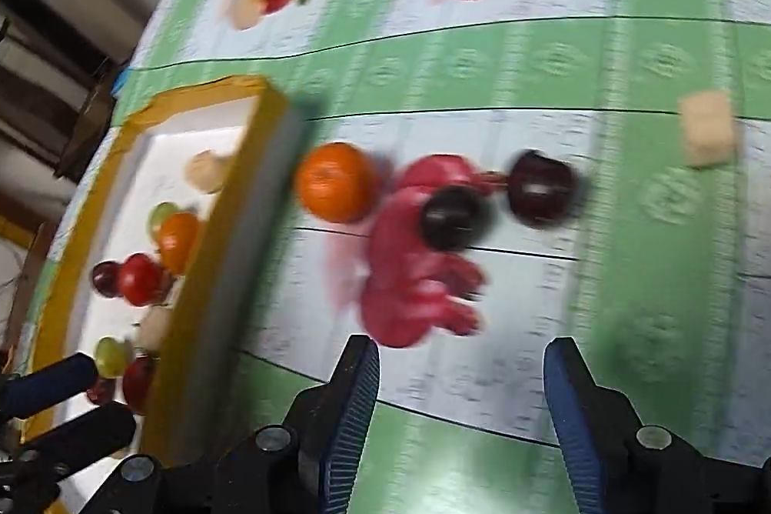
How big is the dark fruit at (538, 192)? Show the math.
Physical size ≈ 2.5 cm
Endpoints: (525, 223), (552, 159)
Apparent size = √((552 - 525)² + (223 - 159)²) = 69 px
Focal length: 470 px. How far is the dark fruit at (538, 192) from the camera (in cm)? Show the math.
Distance = focal length · physical size / apparent size = 470 · 2.5 / 69 = 17.0 cm
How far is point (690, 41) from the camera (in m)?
0.190
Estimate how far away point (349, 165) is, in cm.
20.0
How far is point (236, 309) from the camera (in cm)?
21.7
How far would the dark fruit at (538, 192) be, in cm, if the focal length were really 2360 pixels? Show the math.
Distance = focal length · physical size / apparent size = 2360 · 2.5 / 69 = 85.5 cm
